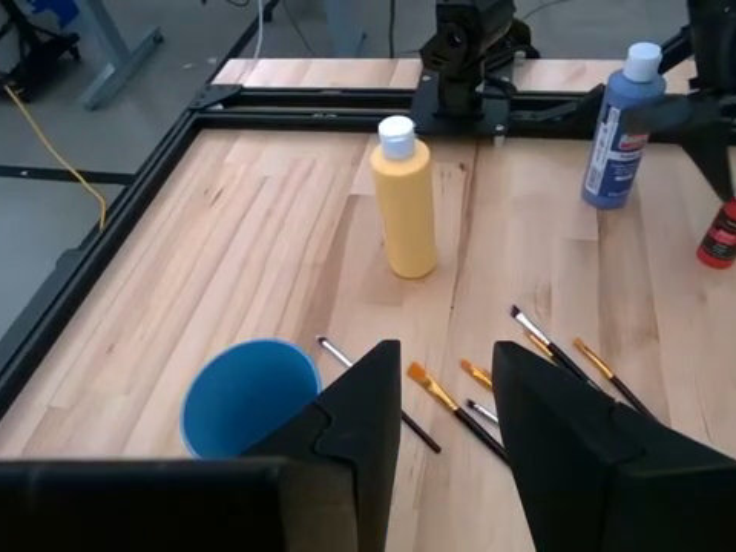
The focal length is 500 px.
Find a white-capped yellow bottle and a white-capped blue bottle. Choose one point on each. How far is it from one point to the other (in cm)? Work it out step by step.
White-capped yellow bottle: pixel (402, 154), depth ~ 39.0 cm
White-capped blue bottle: pixel (637, 83), depth ~ 42.9 cm
Gap in the image plane ~ 21.6 cm
Depth gap = 42.9 - 39.0 = 3.9 cm
Distance = sqrt(gap in the image plane**2 + depth gap**2) = sqrt(21.6**2 + 3.9**2) = 21.9 cm
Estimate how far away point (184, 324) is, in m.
0.490
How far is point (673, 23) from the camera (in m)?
2.319
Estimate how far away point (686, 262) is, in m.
0.476
